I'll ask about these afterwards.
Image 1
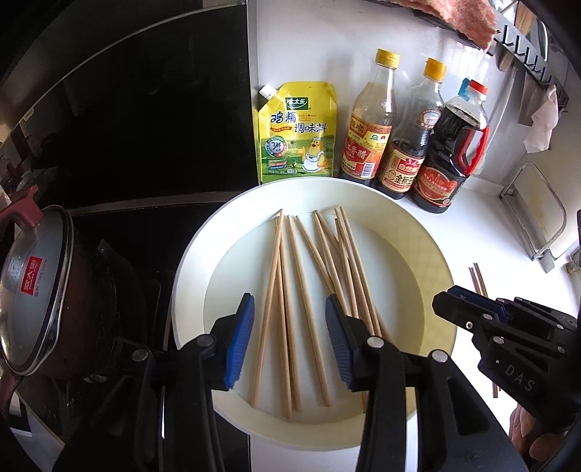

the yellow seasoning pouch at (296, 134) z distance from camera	32.7 cm
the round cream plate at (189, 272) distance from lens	20.5 cm
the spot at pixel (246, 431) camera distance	11.7 cm
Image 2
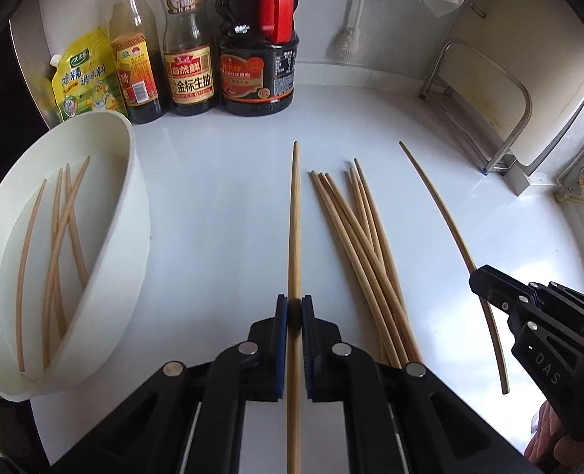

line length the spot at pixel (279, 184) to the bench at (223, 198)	5.6 cm
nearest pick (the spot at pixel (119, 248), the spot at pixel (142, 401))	the spot at pixel (142, 401)
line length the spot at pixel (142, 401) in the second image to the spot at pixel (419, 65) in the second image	55.2 cm
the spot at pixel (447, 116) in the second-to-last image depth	23.3 cm
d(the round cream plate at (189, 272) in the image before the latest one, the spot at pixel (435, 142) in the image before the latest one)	39.8 cm
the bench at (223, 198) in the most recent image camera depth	21.8 cm
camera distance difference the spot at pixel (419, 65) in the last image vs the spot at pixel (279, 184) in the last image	9.6 cm
